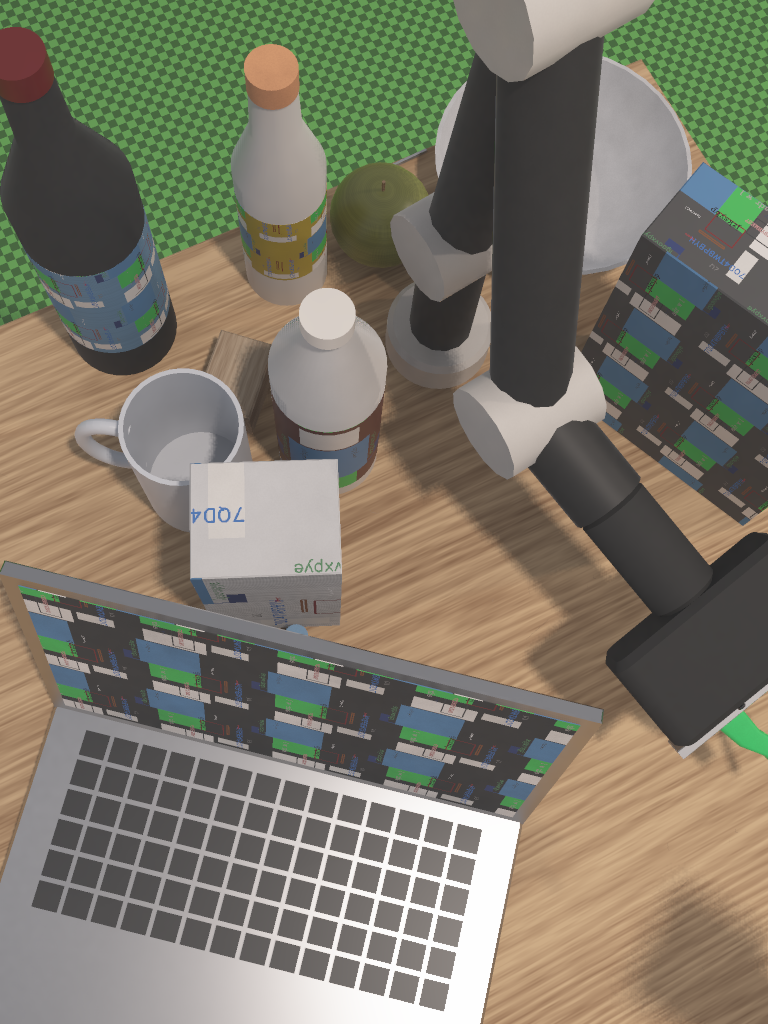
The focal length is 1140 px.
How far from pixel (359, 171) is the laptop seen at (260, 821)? They're about 449mm apart.
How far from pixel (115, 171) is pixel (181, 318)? They're about 204mm apart.
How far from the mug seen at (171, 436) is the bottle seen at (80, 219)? They're about 199mm apart.
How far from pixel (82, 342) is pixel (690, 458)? They're about 422mm apart.
